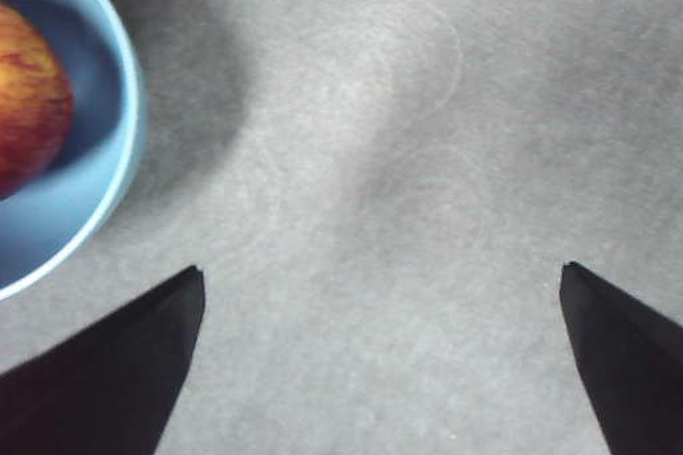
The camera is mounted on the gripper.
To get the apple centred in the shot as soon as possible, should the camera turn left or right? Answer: Left
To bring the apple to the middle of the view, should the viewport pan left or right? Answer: Left
